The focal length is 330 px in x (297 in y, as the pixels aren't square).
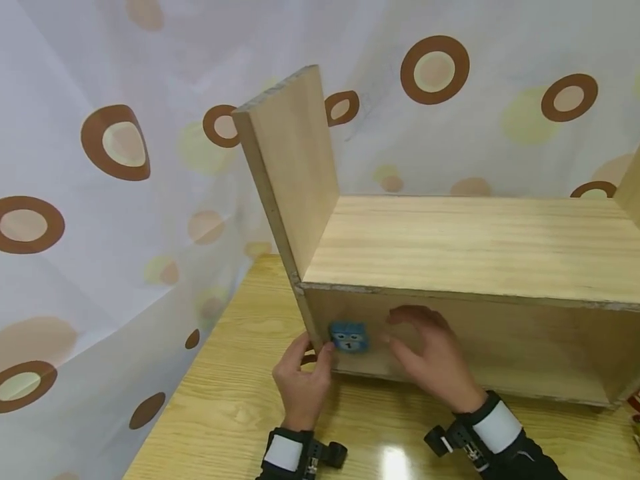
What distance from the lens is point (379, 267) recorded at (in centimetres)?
36.0

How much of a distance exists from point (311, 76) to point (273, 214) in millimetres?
188

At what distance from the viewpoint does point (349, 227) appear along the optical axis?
0.427 metres

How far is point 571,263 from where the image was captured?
31.9cm

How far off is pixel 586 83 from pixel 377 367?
0.550 meters

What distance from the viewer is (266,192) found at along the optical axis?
295 mm

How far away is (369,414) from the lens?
0.491m

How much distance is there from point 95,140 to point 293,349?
38.5cm

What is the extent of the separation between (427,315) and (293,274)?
0.579 ft

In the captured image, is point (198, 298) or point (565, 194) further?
point (198, 298)

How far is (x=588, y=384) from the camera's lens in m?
0.407

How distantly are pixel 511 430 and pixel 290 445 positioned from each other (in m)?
0.253

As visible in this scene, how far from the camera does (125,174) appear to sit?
0.450 m

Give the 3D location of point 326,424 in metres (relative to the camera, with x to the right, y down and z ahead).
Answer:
(0.011, 0.308, 0.495)

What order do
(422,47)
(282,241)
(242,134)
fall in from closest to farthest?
(242,134) → (282,241) → (422,47)

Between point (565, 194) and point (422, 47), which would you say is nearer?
point (422, 47)

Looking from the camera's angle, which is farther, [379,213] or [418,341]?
[379,213]

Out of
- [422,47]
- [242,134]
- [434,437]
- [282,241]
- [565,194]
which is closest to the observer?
[242,134]

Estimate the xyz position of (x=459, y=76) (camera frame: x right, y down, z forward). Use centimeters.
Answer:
(21.1, -27.3, 48.2)

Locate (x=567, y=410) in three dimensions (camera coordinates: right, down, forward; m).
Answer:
(0.344, 0.264, 0.430)

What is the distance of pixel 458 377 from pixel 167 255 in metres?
0.465

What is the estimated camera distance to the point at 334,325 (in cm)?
48.2

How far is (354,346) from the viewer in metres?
0.493
